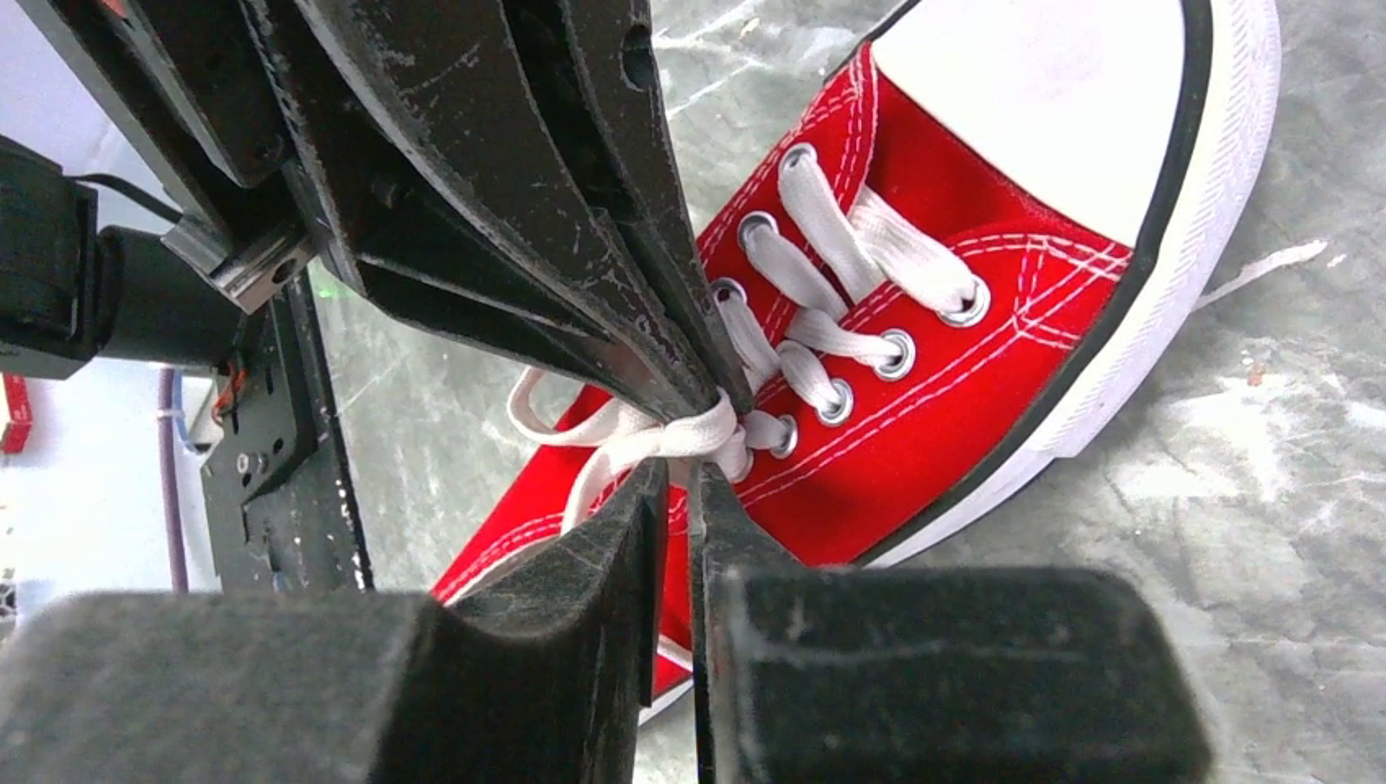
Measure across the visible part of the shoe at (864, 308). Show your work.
Actual size ≈ 8.5 cm
Endpoints: (742, 186), (1031, 477)
Size in pixels = √((1031 − 742)² + (477 − 186)²) = 410 px
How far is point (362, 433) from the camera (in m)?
0.31
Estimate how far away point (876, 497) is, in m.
0.14
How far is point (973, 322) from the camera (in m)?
0.13
